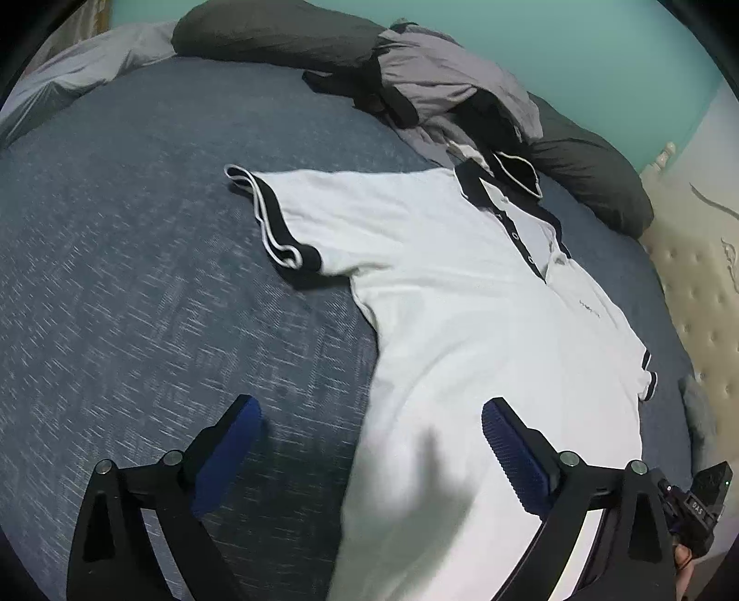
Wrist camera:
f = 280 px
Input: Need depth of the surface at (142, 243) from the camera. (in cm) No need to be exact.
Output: 17 centimeters.
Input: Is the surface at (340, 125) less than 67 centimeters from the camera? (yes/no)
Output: Yes.
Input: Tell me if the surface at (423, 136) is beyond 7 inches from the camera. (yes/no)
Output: Yes.
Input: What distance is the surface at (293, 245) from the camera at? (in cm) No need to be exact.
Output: 19 centimeters.
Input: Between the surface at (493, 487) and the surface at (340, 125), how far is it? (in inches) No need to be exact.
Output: 19 inches.
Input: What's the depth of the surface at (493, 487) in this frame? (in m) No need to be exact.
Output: 0.16 meters.
